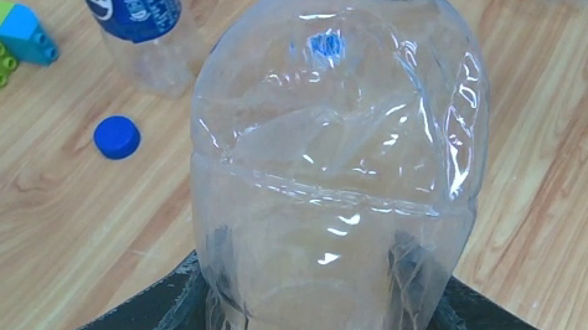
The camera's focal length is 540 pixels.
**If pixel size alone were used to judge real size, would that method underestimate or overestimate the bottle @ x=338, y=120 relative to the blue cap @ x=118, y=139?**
overestimate

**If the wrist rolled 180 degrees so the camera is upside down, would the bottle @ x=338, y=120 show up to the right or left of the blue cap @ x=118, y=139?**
left

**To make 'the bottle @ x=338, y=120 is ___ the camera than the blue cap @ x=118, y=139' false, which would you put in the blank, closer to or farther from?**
farther from

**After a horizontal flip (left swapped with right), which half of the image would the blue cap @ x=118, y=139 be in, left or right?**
right

